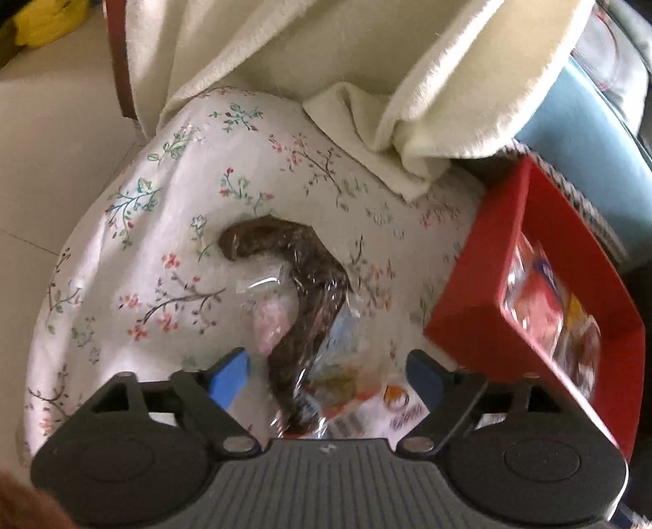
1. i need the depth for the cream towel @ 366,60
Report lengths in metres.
0.203 metres
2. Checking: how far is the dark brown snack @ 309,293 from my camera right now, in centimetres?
16.9 centimetres
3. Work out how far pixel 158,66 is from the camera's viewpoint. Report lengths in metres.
0.218 metres
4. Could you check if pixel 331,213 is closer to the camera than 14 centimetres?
No
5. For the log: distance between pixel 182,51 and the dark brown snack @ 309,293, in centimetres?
24.5 centimetres
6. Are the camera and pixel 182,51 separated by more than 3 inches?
Yes
